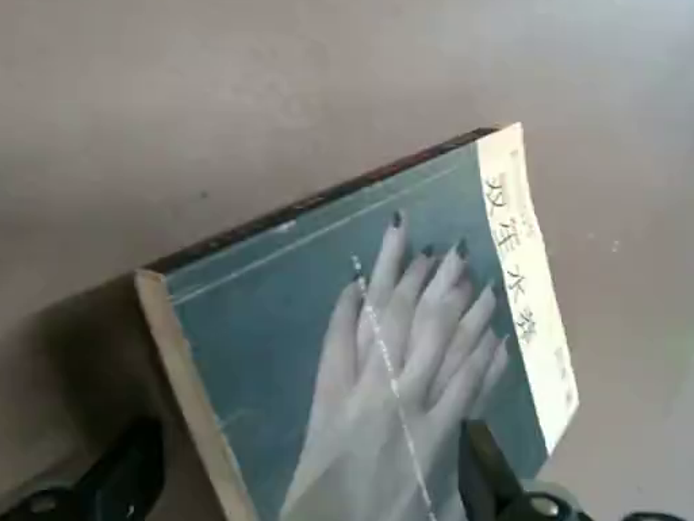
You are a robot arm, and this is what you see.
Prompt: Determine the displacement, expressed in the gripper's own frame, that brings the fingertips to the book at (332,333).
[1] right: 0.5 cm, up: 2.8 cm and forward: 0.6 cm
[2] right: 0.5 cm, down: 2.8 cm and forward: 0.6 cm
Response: 1

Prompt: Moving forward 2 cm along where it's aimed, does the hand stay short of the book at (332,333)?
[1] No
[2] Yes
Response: 1

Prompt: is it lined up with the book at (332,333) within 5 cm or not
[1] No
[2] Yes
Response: 2

